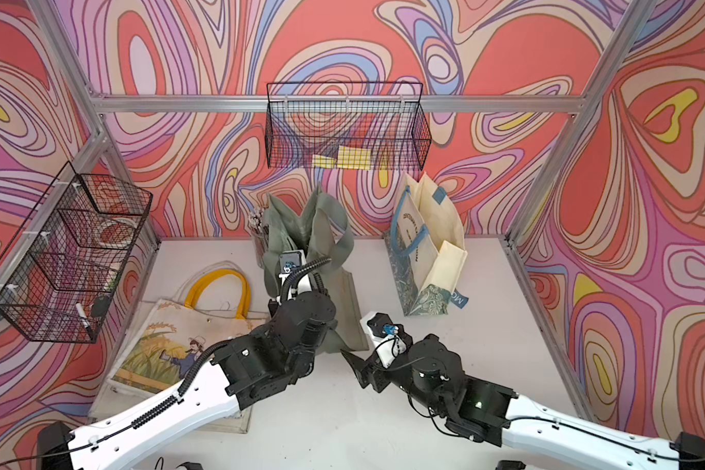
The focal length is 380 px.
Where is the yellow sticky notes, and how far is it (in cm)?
(346, 157), 93.4 cm
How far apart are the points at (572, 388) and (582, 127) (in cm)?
65.5
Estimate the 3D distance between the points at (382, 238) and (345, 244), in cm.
46.2
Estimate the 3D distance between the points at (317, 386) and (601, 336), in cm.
67.9
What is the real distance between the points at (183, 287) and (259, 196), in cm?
35.1
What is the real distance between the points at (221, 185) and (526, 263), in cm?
99.2
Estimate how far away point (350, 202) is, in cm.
117.4
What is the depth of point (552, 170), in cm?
104.8
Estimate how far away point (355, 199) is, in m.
1.163
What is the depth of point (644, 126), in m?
0.769
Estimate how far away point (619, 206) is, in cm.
82.9
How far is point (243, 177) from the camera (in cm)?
109.9
